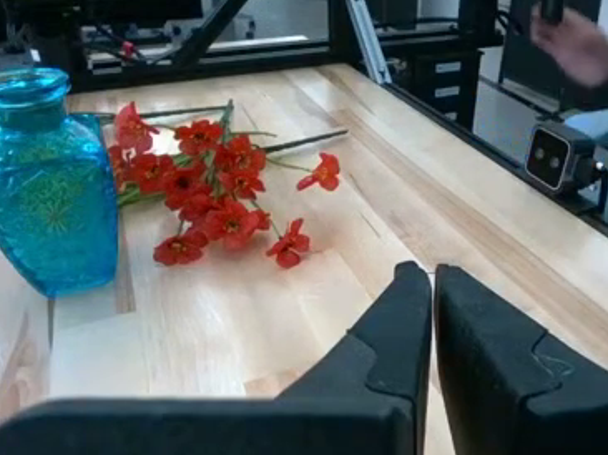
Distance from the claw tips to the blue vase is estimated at 0.261m.
